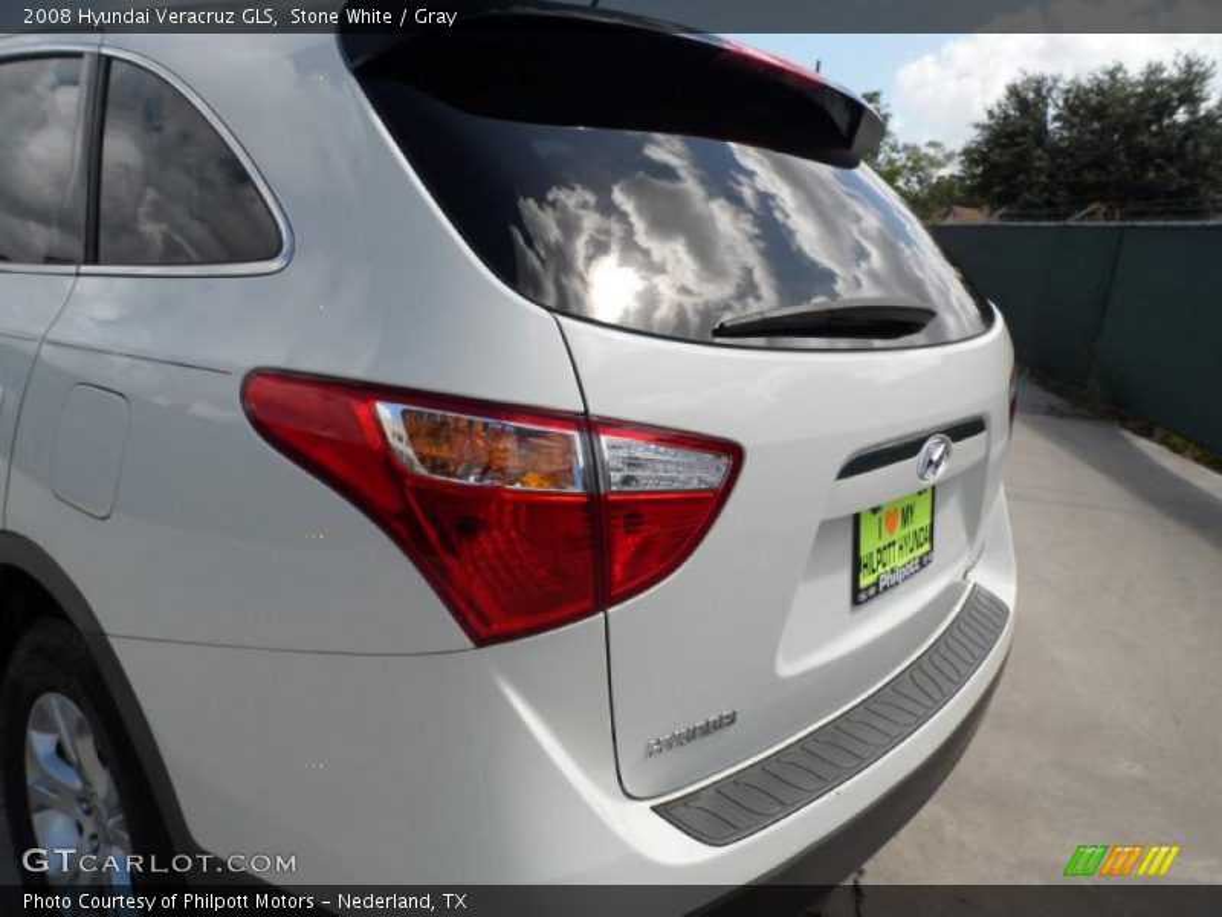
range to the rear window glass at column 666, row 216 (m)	1.85
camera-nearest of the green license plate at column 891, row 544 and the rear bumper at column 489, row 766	rear bumper
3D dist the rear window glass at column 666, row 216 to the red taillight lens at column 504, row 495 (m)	0.49
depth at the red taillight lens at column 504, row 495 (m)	1.62
